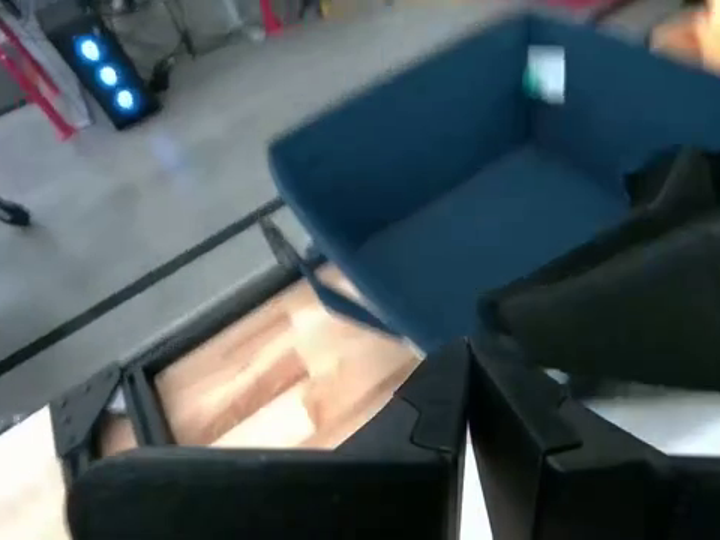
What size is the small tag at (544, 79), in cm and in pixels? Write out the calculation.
Physical size ≈ 4.9 cm
Endpoints: (544, 45), (544, 101)
Size in pixels = 101 - 45 = 56 px
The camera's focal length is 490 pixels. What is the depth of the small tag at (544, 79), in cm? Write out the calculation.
Depth = focal length · physical size / size in pixels = 490 · 4.9 / 56 = 42.9 cm
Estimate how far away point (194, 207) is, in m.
2.027
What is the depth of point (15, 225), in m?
2.233
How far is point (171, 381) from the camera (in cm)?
42.0
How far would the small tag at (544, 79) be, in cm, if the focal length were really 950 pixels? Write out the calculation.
Depth = focal length · physical size / size in pixels = 950 · 4.9 / 56 = 83.1 cm
